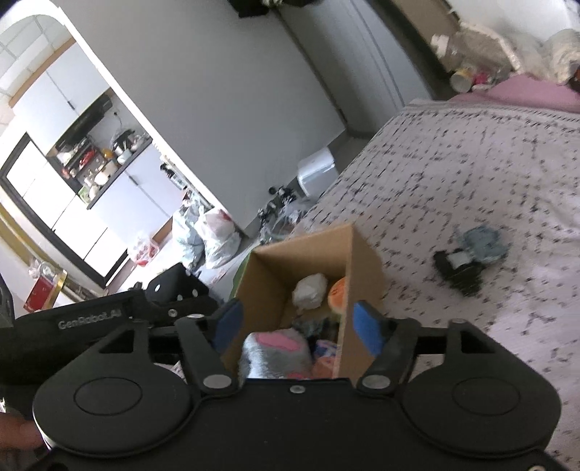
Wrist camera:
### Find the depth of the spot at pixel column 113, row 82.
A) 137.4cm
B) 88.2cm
B

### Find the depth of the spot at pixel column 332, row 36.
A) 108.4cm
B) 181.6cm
A

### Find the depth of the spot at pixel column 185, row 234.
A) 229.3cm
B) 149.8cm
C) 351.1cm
B

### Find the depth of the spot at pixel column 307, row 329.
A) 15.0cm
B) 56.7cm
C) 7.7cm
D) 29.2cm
D

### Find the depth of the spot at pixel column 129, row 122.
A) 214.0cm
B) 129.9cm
A

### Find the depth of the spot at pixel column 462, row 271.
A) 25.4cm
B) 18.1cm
A

